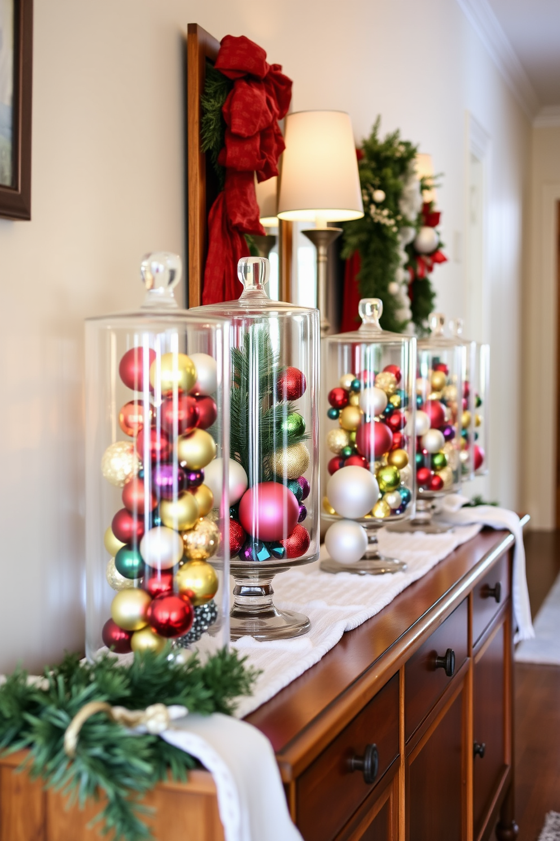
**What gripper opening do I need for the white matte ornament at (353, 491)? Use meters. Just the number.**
0.08

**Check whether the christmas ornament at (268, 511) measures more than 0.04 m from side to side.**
yes

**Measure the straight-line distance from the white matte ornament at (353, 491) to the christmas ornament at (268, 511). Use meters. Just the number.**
0.40

